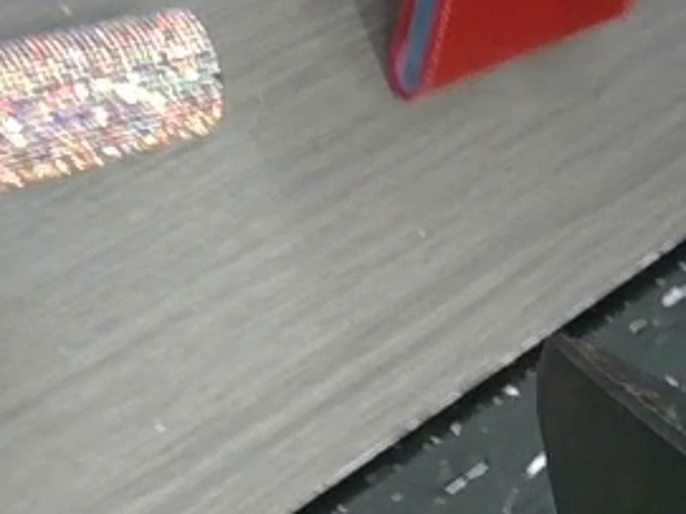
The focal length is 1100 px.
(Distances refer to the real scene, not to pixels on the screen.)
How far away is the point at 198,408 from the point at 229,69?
0.108 metres

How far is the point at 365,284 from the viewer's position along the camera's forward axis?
373mm

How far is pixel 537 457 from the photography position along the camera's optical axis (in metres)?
0.410

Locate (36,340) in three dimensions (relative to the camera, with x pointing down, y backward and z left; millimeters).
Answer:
(24, -315, 90)

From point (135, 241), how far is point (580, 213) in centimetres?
17.9

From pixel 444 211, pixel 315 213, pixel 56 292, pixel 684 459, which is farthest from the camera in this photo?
pixel 444 211

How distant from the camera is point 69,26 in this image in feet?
1.056

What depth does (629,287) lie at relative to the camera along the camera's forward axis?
44.1 cm

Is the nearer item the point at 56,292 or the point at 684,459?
the point at 684,459

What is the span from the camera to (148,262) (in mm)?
333

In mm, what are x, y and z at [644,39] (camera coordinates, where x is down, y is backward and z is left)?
(-87, -444, -119)

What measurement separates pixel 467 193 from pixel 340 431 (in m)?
0.097

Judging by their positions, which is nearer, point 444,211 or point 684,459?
point 684,459

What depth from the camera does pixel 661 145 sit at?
44.7cm

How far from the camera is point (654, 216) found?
17.45 inches

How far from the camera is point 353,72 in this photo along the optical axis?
14.68 inches

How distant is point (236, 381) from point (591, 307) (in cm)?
15.4

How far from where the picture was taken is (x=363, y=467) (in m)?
0.377

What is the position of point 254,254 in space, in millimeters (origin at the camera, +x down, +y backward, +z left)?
(-1, -353, 29)

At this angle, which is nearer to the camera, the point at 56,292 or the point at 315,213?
the point at 56,292

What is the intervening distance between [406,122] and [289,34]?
0.053 m

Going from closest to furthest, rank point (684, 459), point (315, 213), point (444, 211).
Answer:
point (684, 459) < point (315, 213) < point (444, 211)

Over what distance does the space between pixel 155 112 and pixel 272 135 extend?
2.57 inches
